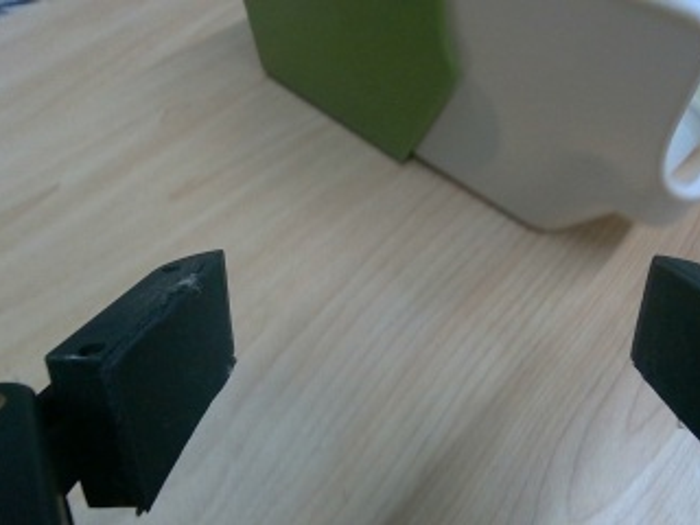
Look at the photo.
So how far away from us is the green lid at 364,60 in this picture? Use metres. No need to be exact.
Answer: 0.22 m
Distance of the green lid at 364,60 relative to the spot at pixel 475,278? Use metres. No need to be exact.
Answer: 0.11 m
Report the point-to-point distance between the spot at pixel 283,202 and the spot at pixel 685,473. Use metres. No need to be exact.
Answer: 0.20 m
Can you see whether the spot at pixel 475,445 or the spot at pixel 475,278 is farther from the camera?
Answer: the spot at pixel 475,278
Determine the distance from the spot at pixel 447,355 to the spot at pixel 491,66. Use metres. No need to be exact.
Answer: 0.11 m
The spot at pixel 685,473 is less than 0.07 m from camera, true? (Y/N)
Answer: N
From where this photo was taken, how far away is the spot at pixel 436,86? Use metres. No need to be exact.
Answer: 0.19 m
Do you think the spot at pixel 447,355 or the spot at pixel 283,202 is closer to the camera?
Answer: the spot at pixel 447,355
